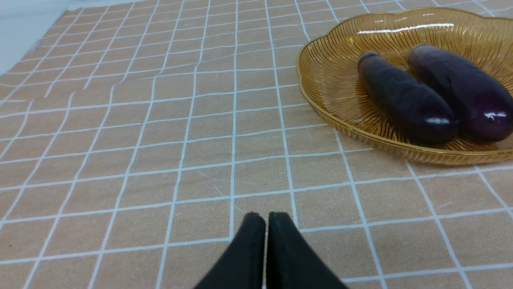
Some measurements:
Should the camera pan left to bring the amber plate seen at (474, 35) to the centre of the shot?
no
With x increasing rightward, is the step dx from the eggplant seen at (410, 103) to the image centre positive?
no
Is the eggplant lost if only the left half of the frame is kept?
yes
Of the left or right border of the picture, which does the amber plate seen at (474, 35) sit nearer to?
right
